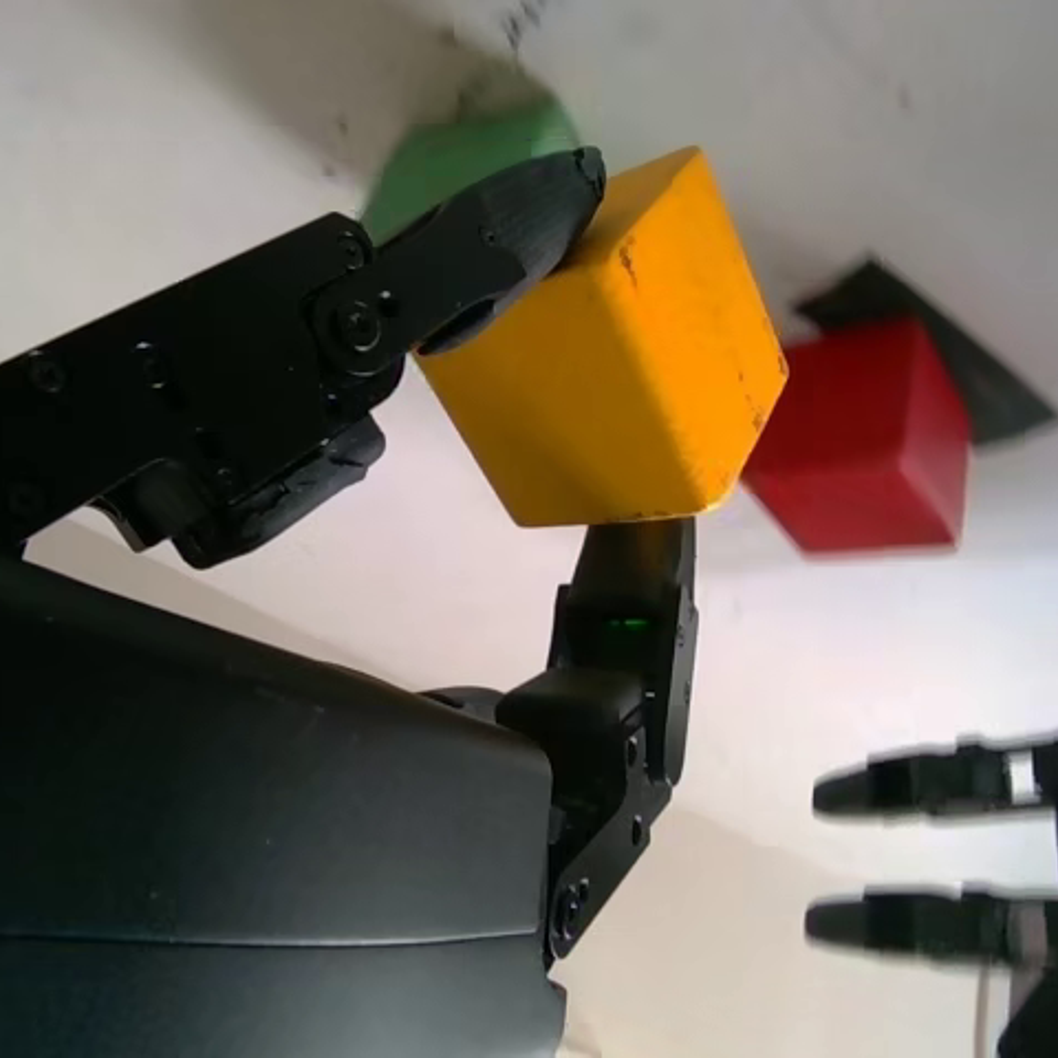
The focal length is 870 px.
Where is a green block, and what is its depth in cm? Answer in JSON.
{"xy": [468, 157], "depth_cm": 20.9}
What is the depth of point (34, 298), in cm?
38.1
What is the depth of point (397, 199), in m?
0.214
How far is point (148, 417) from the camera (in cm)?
7.8
